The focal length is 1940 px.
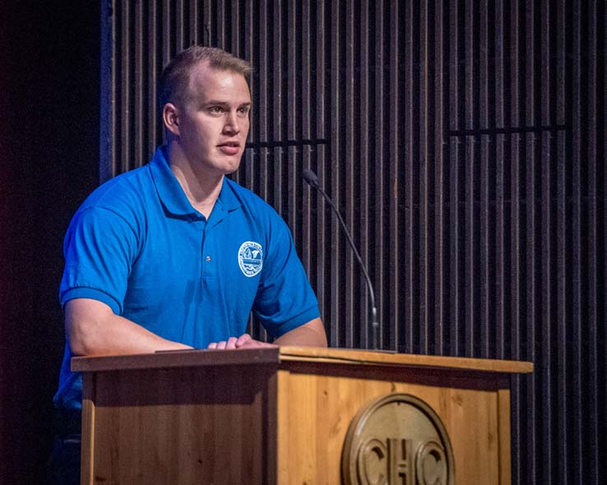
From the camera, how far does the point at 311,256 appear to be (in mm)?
8367

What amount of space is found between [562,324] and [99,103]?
2721 mm

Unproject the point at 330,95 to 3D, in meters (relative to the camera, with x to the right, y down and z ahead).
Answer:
(0.12, -0.63, 8.37)

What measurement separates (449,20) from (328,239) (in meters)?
1.07

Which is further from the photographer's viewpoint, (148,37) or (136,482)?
(148,37)

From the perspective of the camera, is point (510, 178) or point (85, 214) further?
point (510, 178)

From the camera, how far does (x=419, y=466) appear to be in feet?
16.0

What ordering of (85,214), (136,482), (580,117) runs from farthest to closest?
(580,117) > (85,214) > (136,482)

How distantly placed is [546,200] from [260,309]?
1331 mm

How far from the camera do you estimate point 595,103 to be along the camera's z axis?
7703 millimetres

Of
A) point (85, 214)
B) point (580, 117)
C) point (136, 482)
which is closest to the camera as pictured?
point (136, 482)

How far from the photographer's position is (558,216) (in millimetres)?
7781

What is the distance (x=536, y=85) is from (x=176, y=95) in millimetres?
1654

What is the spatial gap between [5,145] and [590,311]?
8.26 ft

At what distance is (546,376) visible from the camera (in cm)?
768

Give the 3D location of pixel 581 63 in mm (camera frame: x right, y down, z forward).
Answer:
(1110, -716, 7770)

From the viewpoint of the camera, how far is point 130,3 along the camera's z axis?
881 centimetres

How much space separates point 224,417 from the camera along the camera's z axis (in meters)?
4.37

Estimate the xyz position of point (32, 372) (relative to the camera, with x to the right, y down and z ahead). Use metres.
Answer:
(-1.19, 0.57, 8.52)

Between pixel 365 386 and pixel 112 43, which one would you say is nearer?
pixel 365 386

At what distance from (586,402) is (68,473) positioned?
2299 mm

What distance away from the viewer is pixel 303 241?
329 inches

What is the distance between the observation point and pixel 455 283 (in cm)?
791
